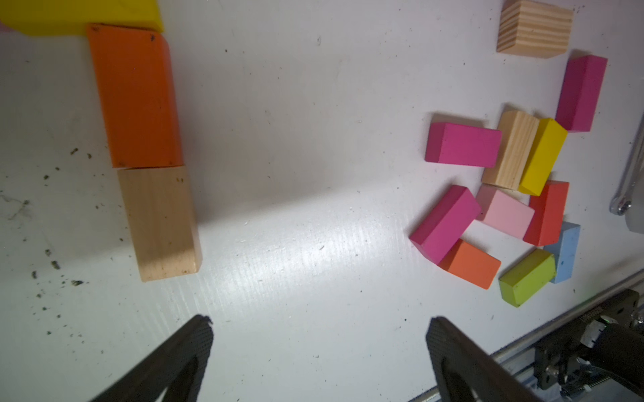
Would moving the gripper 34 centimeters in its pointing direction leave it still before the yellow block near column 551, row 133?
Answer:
No
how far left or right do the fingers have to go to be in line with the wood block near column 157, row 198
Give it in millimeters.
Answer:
It's 87 millimeters to the left.
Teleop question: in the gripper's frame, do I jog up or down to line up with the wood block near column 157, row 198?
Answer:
It's up.
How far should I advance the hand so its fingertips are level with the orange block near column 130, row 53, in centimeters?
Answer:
Around 6.1 centimeters to go.
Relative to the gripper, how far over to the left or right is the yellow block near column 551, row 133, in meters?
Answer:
About 0.203 meters to the right.
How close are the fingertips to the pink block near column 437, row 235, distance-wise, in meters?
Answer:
0.130 meters from the fingertips.
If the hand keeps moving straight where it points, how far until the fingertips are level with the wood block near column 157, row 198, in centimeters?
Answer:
4.5 centimeters ahead.
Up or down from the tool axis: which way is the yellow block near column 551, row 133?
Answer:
The gripper should go up.
